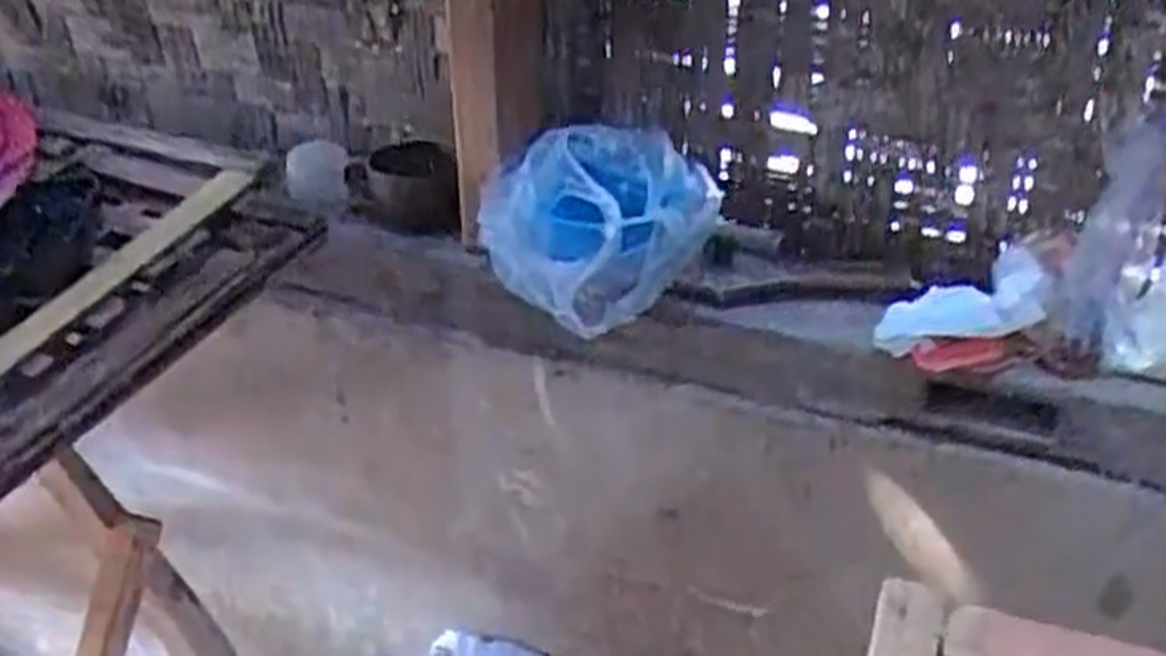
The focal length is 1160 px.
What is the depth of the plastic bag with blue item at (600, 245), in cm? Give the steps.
Edges: (666, 134), (520, 299)
Actual size ≈ 17.1 cm
Size in pixels = √((666 − 520)² + (299 − 134)²) = 220 px
Depth = focal length × actual size / size in pixels = 1160 × 17.1 / 220 = 90.2 cm
